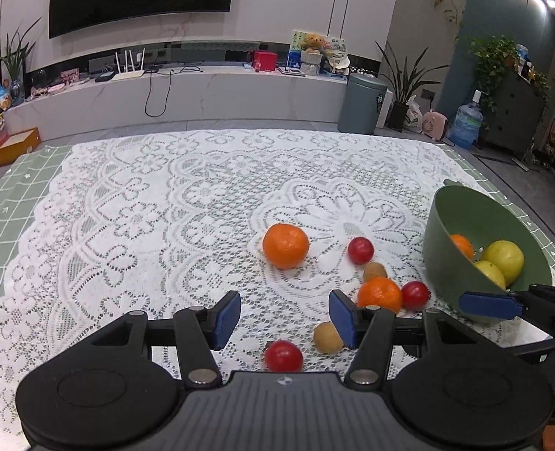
Query: Range to the spot at [157, 72]? In mm, please.
Result: 1358 millimeters
Query: Compare the depth of the spot at [179, 55] and the spot at [158, 252]. Which is farther?
Result: the spot at [179, 55]
Query: What's the as-the-crow-flies distance from the spot at [179, 55] to the spot at [359, 16]? In mm, please.
Result: 1298 millimeters
Query: Checking: how far is the spot at [113, 177] from my camera right now? In mm, please.
Result: 373 millimeters
Query: As seen in the photo, which lies farther from the camera: the spot at [453, 164] or the spot at [249, 281]?
Result: the spot at [453, 164]
Query: How far away from the viewer does the spot at [359, 16] sit? In mm, please.
Result: 1508 millimeters
Query: Can you estimate how far the spot at [157, 72] is from the spot at [453, 164]? In mm, please.
Result: 1594 millimeters
